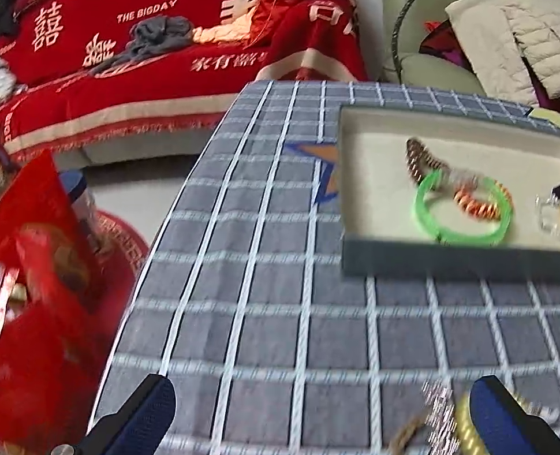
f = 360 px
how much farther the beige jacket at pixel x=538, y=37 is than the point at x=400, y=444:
0.429 meters
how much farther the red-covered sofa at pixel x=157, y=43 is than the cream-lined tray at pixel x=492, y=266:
0.982 meters
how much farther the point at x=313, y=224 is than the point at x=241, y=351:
0.074 meters
